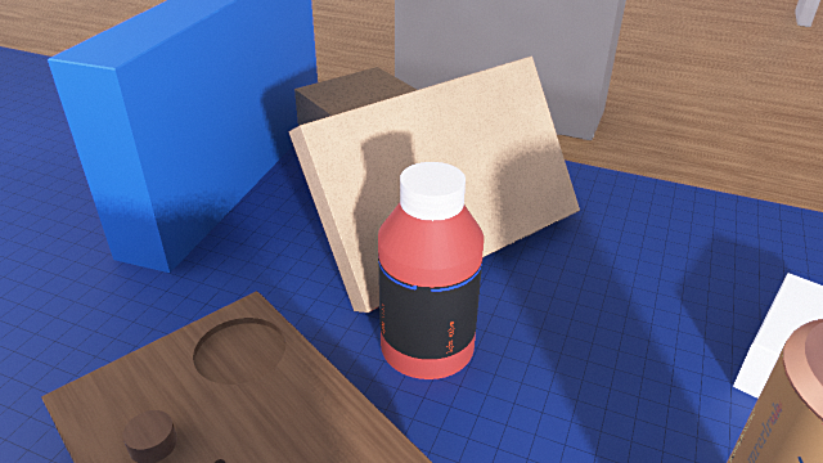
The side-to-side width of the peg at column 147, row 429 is 0.019 metres.
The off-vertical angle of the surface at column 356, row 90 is 90 degrees.
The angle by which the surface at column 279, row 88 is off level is 90 degrees.
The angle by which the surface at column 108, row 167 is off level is 90 degrees.
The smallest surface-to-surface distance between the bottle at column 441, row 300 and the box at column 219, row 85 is 0.144 metres.
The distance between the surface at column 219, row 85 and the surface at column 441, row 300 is 0.219 metres.
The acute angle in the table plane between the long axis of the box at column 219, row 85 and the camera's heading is 17 degrees.
